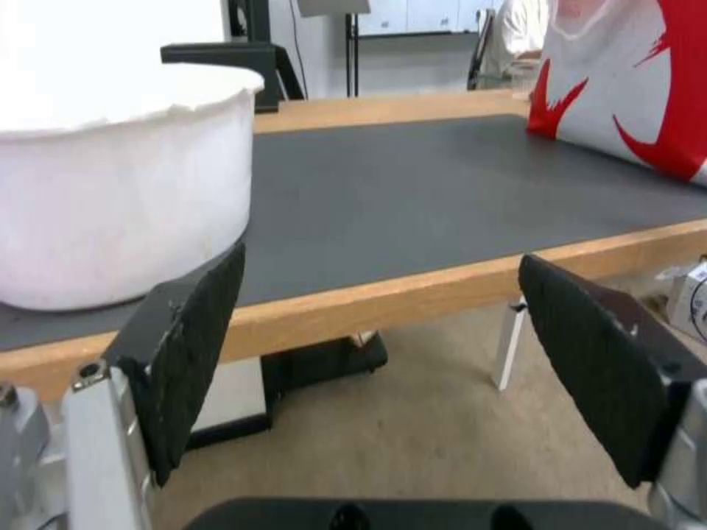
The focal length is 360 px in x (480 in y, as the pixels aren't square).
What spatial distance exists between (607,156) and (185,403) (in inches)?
22.33

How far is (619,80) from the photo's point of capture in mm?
402

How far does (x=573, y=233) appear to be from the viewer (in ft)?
1.040

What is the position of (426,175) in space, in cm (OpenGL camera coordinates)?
(8.8, 8.2, -42.6)

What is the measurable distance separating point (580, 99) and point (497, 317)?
120.0 cm

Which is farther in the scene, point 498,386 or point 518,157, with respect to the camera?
point 498,386

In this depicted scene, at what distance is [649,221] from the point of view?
13.13 inches

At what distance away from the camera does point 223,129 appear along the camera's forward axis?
0.781ft

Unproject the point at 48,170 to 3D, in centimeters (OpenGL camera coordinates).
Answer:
(-15.6, 3.7, -18.2)

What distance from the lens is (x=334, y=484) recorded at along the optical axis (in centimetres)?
101.3

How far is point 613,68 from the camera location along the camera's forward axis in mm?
405

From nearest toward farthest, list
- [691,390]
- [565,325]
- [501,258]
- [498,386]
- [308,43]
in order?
[691,390], [565,325], [501,258], [498,386], [308,43]

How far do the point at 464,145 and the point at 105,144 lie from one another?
45.8 cm

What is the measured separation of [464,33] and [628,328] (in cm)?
337.8

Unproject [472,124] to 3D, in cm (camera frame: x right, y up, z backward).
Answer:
(21.1, 18.9, -62.6)

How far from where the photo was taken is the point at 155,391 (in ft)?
0.260

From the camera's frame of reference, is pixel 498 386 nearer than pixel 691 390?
No

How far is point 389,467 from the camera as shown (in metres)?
1.046

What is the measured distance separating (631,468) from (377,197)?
0.309 meters

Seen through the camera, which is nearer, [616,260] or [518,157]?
[616,260]

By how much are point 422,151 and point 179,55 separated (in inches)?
17.78

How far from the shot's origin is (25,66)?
0.671 m

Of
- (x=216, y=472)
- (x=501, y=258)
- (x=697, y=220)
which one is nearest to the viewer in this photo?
(x=501, y=258)
